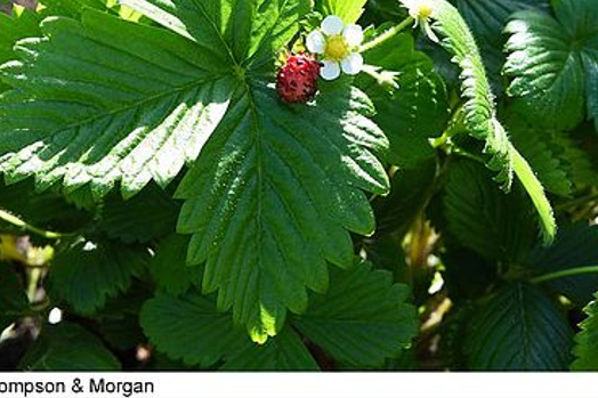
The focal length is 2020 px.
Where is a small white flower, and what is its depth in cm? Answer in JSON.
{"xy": [337, 47], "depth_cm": 52.4}
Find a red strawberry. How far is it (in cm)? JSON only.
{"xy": [298, 79], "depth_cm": 51.9}
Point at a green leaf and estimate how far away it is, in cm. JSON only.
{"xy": [193, 88], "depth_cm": 52.4}
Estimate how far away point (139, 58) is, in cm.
52.6
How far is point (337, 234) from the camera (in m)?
0.512
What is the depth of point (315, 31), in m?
0.526
